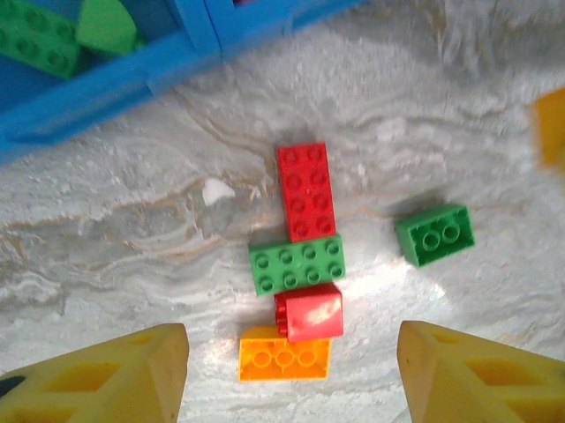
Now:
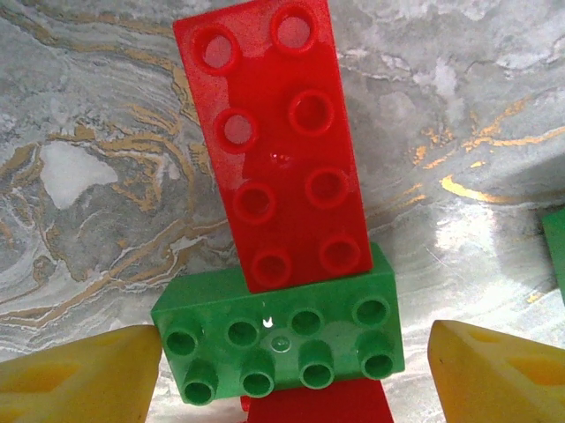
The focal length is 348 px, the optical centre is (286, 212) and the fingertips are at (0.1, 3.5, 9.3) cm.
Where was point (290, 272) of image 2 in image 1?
[308, 233]
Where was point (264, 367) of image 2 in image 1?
[293, 274]
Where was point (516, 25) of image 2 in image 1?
[385, 155]
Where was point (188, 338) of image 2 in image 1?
[266, 261]
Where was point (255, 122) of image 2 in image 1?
[300, 179]
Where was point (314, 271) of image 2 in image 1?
[316, 233]
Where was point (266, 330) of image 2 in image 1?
[295, 258]
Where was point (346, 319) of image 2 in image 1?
[325, 253]
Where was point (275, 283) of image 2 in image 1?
[301, 237]
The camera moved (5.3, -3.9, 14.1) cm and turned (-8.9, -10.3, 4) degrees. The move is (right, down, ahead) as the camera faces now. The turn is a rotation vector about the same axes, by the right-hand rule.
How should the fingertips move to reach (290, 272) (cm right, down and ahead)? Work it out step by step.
Match in image 1: (308, 233)
Lens distortion: small
Corrected for the turn = (308, 233) rotated by (8.9, 10.3, -4) degrees = (372, 175)
Disparity in y = 175 − 272 = -97 px
Pixels from centre = 175 − 212 = -37 px
Depth = (focal length × move down − pixels from centre × move ahead) ÷ disparity = (348 × (-3.9) − (-37) × 14.1) ÷ (-97) = (-1357.2 − (-521.7)) ÷ (-97) = -835.5 ÷ (-97) = 8.6 cm
Right of the camera = (x − centre x) × depth ÷ focal length = (290 − 286) × 8.6 ÷ 348 = 0.1 cm
Down from the camera = (y − centre y) × depth ÷ focal length = (272 − 212) × 8.6 ÷ 348 = 1.5 cm
From the fingertips = (right, down, depth) − fingertips = (0.1, 1.5, 8.6) − (0.1, 3.5, 9.3) = (0.0, -2.0, -0.7) cm
Between the fingers? no
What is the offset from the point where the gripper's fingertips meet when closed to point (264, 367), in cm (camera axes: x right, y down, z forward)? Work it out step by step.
Match in image 1: (293, 274)
Lens distortion: small
Corrected for the turn = (293, 274) rotated by (8.9, 10.3, -4) degrees = (358, 217)
Disparity in y = 217 − 367 = -150 px
Pixels from centre = 217 − 212 = 5 px
Depth = (focal length × move down − pixels from centre × move ahead) ÷ disparity = (348 × (-3.9) − 5 × 14.1) ÷ (-150) = (-1357.2 − 70.5) ÷ (-150) = -1427.7 ÷ (-150) = 9.5 cm
Right of the camera = (x − centre x) × depth ÷ focal length = (264 − 286) × 9.5 ÷ 348 = -0.6 cm
Down from the camera = (y − centre y) × depth ÷ focal length = (367 − 212) × 9.5 ÷ 348 = 4.2 cm
From the fingertips = (right, down, depth) − fingertips = (-0.6, 4.2, 9.5) − (0.1, 3.5, 9.3) = (-0.7, 0.7, 0.2) cm
Between the fingers? yes
